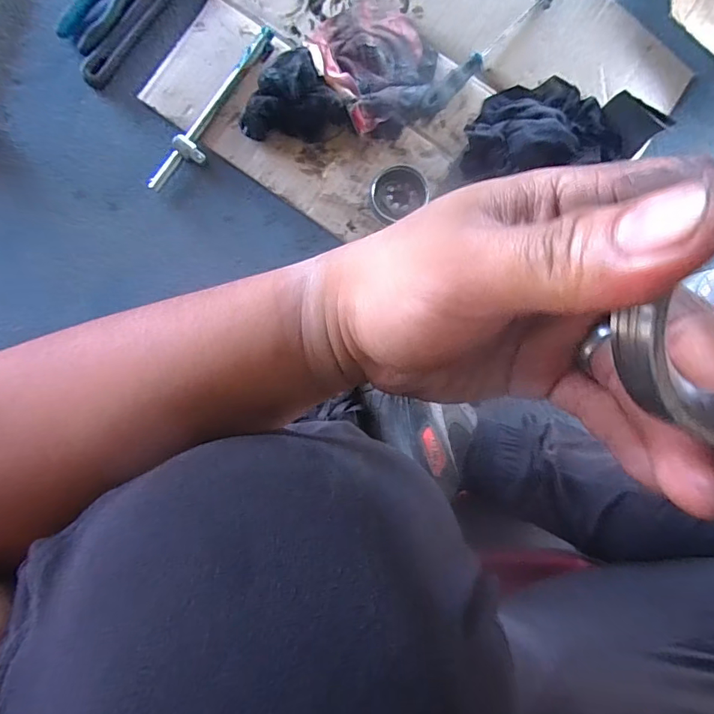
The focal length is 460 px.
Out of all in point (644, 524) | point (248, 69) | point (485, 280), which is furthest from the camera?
point (248, 69)

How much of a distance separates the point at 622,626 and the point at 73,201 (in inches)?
29.73

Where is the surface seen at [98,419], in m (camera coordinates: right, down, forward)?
(-0.094, 0.023, 0.166)

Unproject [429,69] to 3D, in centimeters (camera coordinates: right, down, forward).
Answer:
(9.2, -36.5, 58.1)

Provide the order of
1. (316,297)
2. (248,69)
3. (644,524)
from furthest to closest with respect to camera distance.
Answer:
1. (248,69)
2. (644,524)
3. (316,297)

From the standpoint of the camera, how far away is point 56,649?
127 millimetres

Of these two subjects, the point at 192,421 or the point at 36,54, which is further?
the point at 36,54

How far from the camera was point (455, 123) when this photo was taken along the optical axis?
0.583 m

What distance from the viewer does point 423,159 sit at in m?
0.578

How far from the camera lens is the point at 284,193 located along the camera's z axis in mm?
580

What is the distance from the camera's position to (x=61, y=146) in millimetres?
588

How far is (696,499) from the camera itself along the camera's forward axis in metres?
0.117

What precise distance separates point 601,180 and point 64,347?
195 millimetres

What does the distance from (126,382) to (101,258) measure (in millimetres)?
494

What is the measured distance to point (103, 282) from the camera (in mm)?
579

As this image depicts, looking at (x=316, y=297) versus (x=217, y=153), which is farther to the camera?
(x=217, y=153)

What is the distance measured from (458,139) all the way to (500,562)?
509 millimetres

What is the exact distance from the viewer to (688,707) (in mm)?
326

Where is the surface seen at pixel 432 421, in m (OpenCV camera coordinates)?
(0.081, 0.069, 0.491)

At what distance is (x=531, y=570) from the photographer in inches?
19.65

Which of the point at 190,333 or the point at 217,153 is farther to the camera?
the point at 217,153

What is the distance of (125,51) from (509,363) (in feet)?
2.185

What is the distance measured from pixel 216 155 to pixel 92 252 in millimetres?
200
